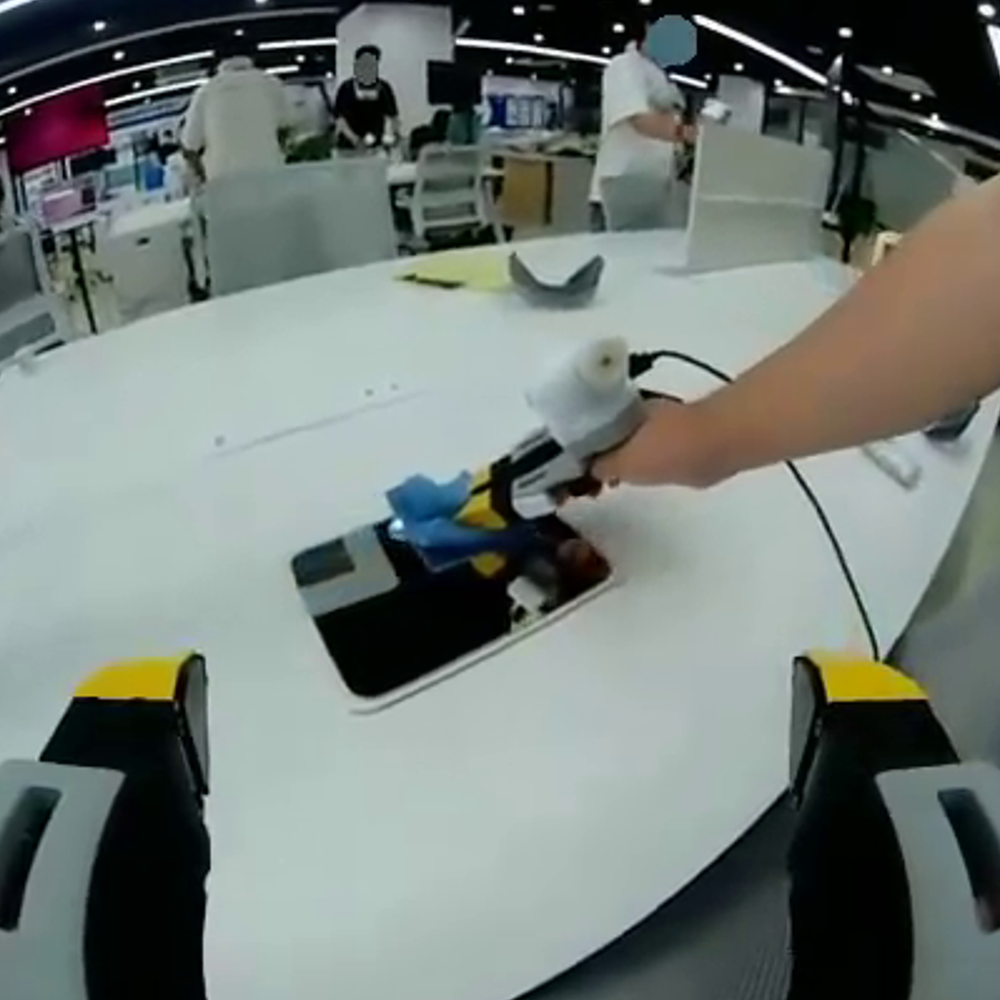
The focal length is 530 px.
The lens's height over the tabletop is 333 millimetres.
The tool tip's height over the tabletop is 222 millimetres.
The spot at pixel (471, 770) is 0 millimetres above the tabletop.
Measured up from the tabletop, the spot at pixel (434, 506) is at 30 millimetres.
